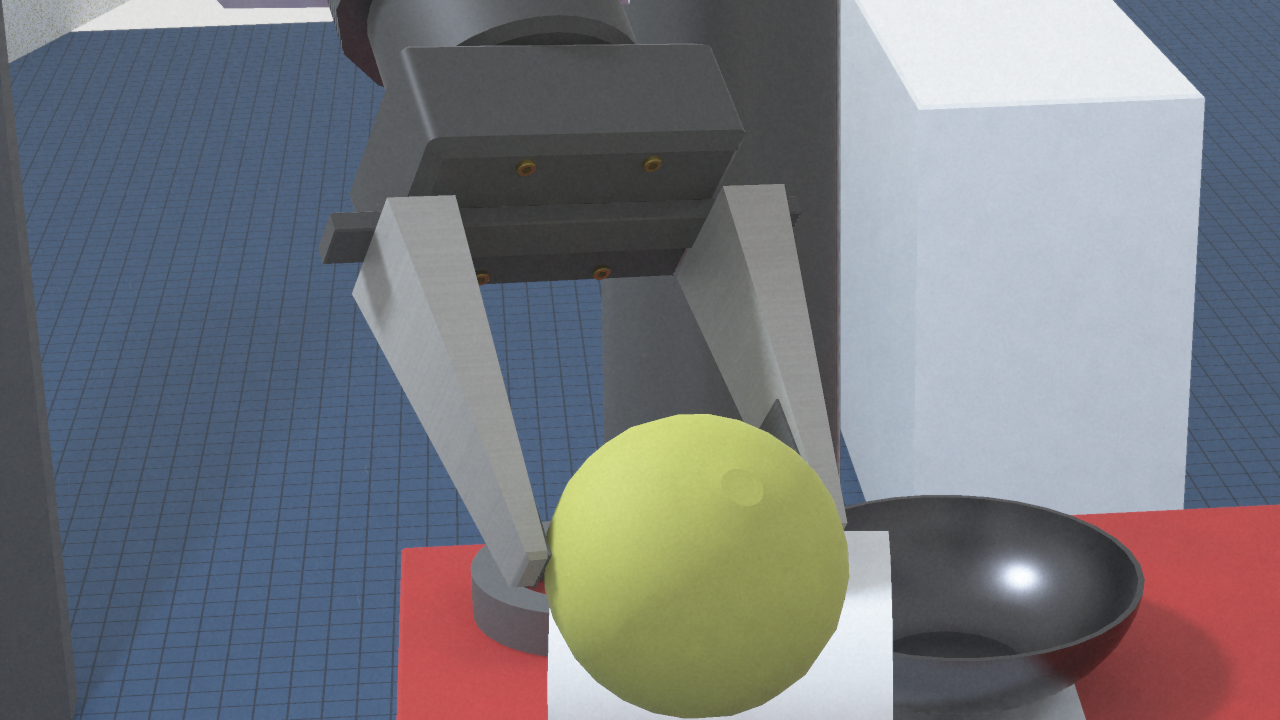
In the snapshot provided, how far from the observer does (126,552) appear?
337.0 cm

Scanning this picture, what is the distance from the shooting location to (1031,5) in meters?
3.282

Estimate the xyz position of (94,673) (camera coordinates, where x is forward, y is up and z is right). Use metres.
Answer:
(3.075, -0.348, -0.606)

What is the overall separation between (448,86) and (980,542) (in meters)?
0.765

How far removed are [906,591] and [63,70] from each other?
170.89 inches

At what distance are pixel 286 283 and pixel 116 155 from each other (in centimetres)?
80.1

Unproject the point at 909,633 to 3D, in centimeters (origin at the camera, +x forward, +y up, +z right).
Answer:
(136.4, -13.5, 13.3)

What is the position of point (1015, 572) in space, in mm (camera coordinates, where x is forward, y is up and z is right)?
(1381, -106, 187)

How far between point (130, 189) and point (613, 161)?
4148 mm

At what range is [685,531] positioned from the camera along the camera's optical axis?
61.0cm

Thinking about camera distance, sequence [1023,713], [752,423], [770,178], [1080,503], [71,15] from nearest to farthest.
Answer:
[752,423] → [770,178] → [1023,713] → [1080,503] → [71,15]

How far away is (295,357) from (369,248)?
3323 mm

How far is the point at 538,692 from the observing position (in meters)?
1.327

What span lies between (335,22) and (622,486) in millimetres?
189

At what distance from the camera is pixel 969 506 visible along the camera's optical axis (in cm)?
139.3

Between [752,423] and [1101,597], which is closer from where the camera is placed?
[752,423]

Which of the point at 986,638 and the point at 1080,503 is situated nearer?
the point at 986,638

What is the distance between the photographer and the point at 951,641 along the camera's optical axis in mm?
1355

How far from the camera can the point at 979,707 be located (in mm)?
1257

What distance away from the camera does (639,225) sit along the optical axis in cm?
70.3

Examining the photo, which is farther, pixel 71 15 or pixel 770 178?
pixel 71 15

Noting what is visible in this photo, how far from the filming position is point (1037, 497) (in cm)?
306.7

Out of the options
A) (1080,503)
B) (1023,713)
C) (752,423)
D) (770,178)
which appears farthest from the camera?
(1080,503)
